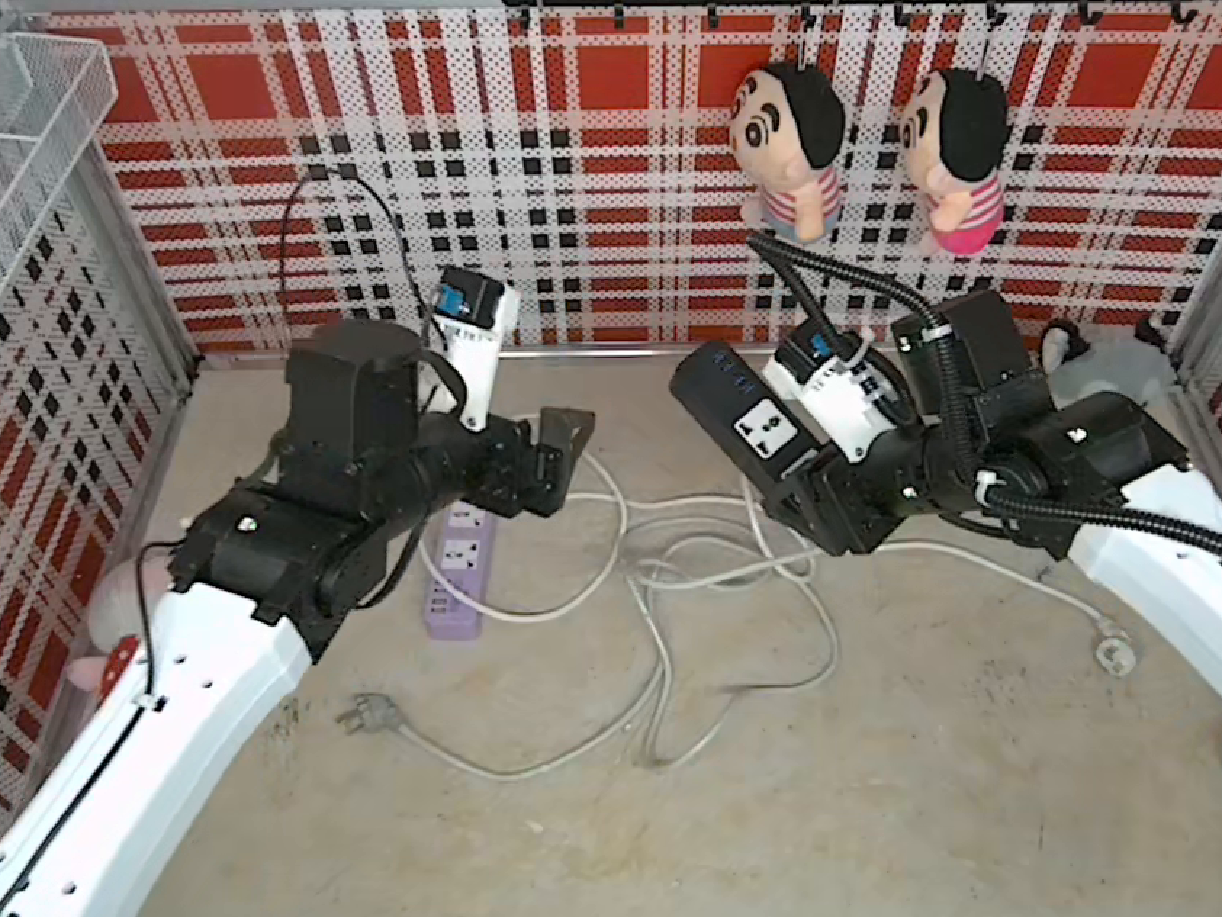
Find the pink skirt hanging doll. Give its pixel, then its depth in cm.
(955, 135), 94.2 cm
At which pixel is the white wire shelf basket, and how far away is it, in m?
(32, 112), 0.902 m
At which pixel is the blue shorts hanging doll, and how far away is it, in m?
(787, 125), 0.926 m
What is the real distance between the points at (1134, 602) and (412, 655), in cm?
65.8
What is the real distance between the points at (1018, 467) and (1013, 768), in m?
0.48
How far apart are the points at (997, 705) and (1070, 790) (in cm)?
9.0
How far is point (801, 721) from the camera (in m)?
0.95
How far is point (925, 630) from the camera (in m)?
1.01
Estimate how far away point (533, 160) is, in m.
1.09
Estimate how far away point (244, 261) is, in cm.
118.0
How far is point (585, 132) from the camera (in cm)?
106.3
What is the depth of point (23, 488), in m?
0.98
